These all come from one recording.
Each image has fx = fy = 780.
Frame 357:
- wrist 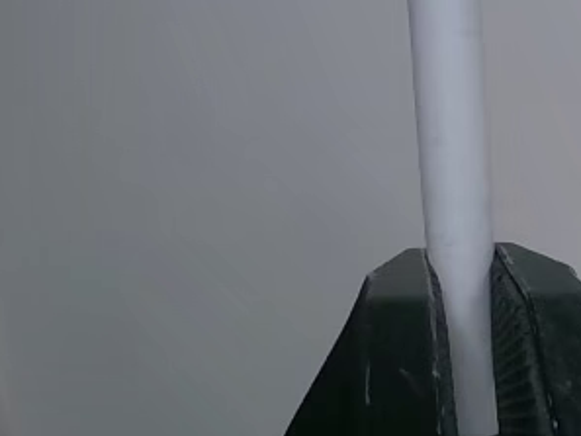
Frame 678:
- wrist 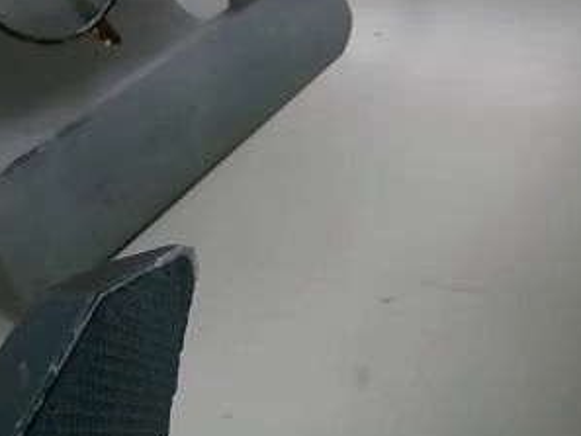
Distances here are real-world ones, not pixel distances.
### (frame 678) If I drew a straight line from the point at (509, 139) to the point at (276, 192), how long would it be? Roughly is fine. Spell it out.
Seven centimetres

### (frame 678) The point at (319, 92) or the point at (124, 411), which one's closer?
The point at (124, 411)

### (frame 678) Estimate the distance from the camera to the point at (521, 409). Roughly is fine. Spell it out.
Seventeen centimetres

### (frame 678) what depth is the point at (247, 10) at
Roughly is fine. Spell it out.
Twenty-six centimetres

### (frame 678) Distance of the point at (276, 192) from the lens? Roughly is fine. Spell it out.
Twenty-four centimetres

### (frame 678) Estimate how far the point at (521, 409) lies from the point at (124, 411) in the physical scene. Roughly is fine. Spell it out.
Eleven centimetres

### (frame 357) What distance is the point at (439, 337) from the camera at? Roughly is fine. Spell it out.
Seven centimetres

